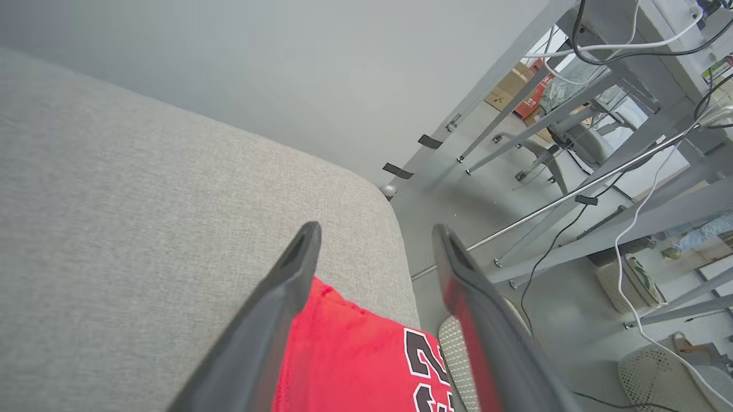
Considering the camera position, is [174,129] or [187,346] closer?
[187,346]

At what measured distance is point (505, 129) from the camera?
235.9cm

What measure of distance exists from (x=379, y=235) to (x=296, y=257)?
28.3 cm

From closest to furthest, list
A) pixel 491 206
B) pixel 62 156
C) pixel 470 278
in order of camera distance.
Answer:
pixel 470 278 → pixel 62 156 → pixel 491 206

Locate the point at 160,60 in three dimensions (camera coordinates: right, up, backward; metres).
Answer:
(-0.320, 0.228, -0.427)

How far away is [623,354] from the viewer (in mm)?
1361

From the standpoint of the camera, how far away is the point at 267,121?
0.511m

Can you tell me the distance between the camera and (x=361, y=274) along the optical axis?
1.008 feet

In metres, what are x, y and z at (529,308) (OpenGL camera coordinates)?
(0.733, -0.453, -1.228)

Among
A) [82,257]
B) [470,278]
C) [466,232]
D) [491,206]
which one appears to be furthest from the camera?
[491,206]

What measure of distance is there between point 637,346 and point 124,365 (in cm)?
220.8

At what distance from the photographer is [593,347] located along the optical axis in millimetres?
1279

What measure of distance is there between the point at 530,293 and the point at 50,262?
1.529m

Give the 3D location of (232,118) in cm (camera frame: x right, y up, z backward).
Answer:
(-23.9, 15.9, -50.4)

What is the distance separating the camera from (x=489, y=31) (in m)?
0.386

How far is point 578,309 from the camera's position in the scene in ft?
4.588

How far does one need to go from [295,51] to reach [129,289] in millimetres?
375

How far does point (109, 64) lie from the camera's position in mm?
430

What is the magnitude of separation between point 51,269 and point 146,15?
0.393 metres

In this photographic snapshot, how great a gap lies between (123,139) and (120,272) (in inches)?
5.10

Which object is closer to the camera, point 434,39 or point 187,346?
point 187,346

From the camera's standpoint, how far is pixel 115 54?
41.8cm
